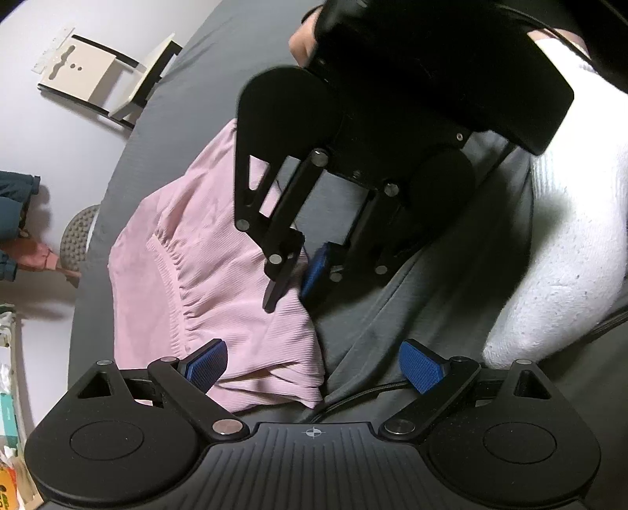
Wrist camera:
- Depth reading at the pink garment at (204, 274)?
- 25.2 centimetres
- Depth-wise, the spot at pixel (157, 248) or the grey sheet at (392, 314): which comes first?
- the grey sheet at (392, 314)
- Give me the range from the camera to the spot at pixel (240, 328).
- 22.0 centimetres
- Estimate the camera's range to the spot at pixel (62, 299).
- 116.1 centimetres
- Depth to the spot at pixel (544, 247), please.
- 11.5 centimetres
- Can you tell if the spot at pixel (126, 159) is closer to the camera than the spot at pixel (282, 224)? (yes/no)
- no
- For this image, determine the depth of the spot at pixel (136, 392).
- 8.4 centimetres
